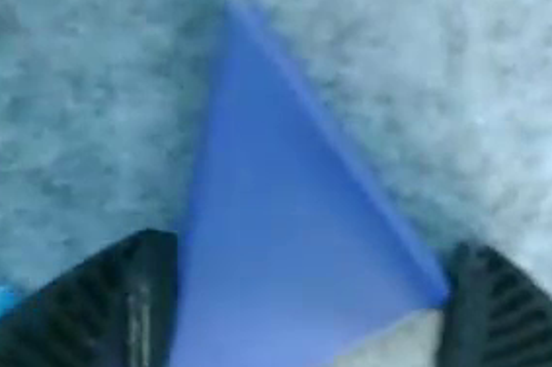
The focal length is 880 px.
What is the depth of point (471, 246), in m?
0.115
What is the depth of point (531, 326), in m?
0.100
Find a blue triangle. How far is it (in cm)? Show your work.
Position in the image: (277, 225)
Endpoints: (182, 223), (437, 259)
Size in the image = √((437 − 182)² + (259 − 223)²) = 258 px
Actual size ≈ 3.3 cm
Distance = focal length × actual size / size in the image = 880 × 3.3 / 258 = 11.3 cm
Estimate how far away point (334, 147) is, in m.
0.105
